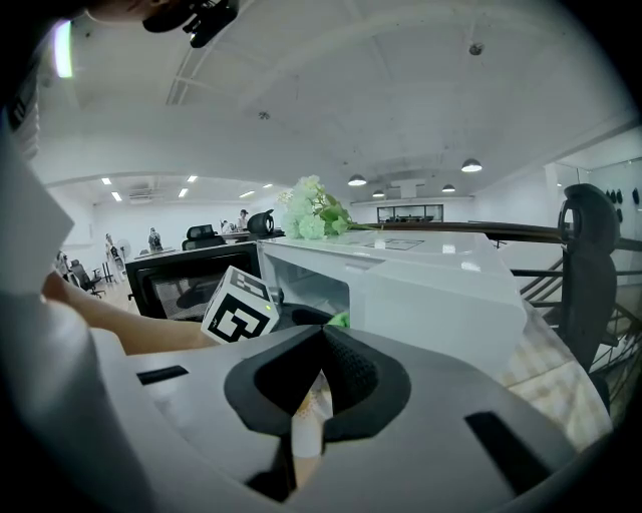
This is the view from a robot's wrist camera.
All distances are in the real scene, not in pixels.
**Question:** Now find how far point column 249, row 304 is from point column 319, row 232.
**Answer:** roughly 16.1 centimetres

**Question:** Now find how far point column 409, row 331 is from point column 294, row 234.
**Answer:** roughly 25.8 centimetres

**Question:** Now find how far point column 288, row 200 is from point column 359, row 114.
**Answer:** roughly 375.4 centimetres

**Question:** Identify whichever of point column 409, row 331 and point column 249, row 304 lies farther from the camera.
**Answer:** point column 249, row 304

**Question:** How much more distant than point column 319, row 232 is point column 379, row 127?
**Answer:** roughly 262.4 centimetres

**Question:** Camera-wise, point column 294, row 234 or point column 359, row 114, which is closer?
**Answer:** point column 294, row 234

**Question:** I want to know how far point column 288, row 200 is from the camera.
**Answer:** roughly 27.5 centimetres

